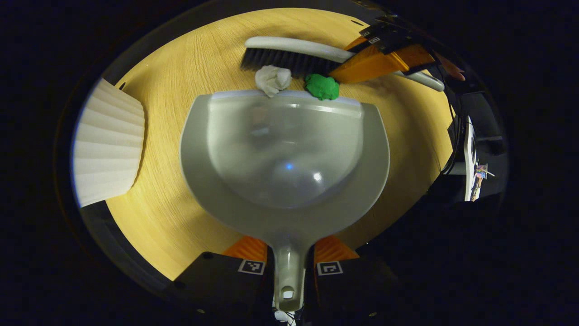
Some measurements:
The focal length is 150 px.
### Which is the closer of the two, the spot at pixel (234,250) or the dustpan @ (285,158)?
The spot at pixel (234,250)

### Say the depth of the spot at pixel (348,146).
206mm

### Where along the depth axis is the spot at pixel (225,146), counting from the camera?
187mm

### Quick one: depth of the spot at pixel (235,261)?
61mm

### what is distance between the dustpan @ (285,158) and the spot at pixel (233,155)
74mm

